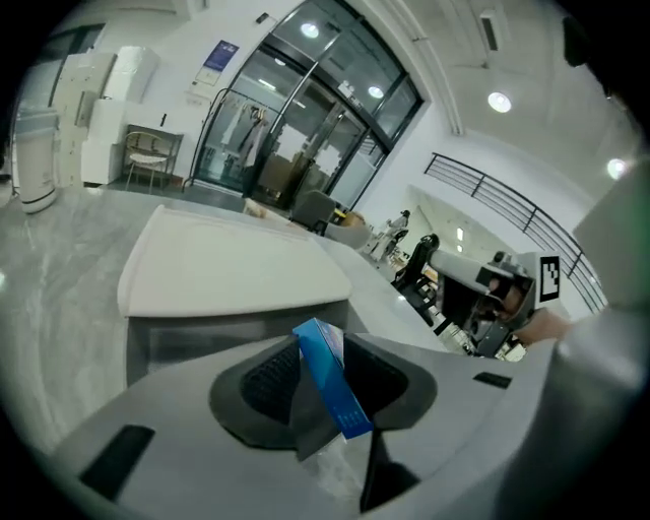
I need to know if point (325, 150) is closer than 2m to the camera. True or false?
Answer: False
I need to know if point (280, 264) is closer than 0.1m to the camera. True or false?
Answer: False
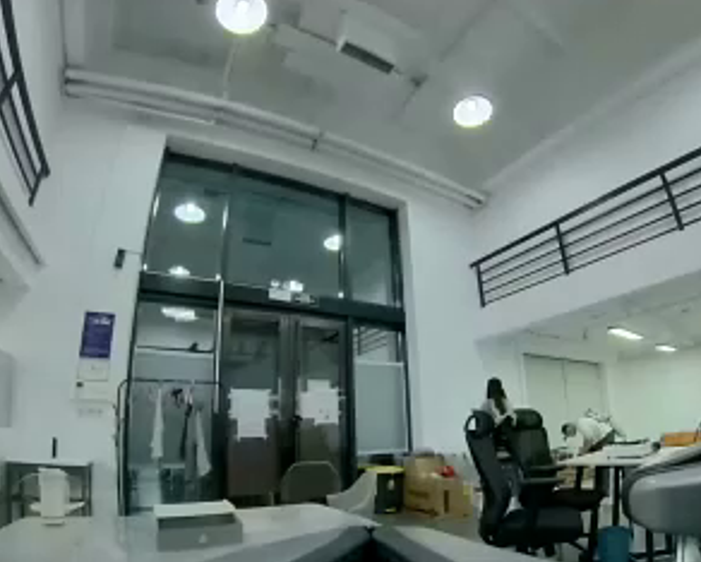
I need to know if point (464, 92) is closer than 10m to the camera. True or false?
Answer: True
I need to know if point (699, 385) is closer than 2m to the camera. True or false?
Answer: False
